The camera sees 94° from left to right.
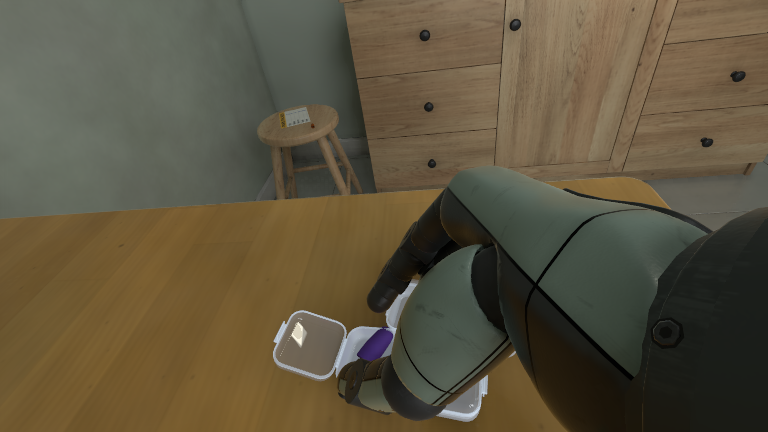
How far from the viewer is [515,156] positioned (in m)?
1.424

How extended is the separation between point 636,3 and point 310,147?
1470mm

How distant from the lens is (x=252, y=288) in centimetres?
26.7

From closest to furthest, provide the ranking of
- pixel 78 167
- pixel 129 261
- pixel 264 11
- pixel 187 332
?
pixel 187 332
pixel 129 261
pixel 78 167
pixel 264 11

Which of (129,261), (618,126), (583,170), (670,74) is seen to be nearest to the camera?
(129,261)

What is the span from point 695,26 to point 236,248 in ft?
4.797

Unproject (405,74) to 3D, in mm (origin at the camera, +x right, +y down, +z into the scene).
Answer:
(74, -488, 1246)

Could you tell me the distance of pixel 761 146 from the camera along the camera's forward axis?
1321 mm

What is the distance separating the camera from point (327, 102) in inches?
70.91

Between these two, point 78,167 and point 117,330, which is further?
point 78,167

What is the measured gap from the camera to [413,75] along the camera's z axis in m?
1.246

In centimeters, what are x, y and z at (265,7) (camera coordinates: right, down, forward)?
(-50.9, -89.6, 155.2)

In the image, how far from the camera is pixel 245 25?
1.574m

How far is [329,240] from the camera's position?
297mm

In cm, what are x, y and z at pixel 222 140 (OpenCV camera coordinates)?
(-60.2, -28.2, 134.7)

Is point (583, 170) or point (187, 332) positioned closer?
point (187, 332)

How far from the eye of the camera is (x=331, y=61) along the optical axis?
1675mm

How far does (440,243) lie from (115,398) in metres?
0.213

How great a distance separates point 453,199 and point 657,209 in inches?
2.37

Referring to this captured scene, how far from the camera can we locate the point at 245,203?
357mm

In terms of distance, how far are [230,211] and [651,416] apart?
1.169 feet

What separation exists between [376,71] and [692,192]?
4.217 feet

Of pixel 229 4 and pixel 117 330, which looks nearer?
pixel 117 330
